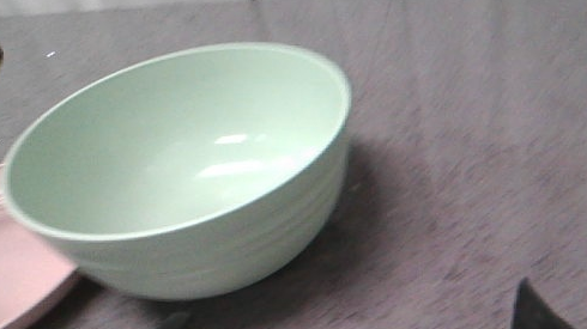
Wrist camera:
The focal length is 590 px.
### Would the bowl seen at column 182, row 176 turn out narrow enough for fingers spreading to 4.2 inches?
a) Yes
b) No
b

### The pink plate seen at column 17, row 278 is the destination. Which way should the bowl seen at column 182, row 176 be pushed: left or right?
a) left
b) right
a

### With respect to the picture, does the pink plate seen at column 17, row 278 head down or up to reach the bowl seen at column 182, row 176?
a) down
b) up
b

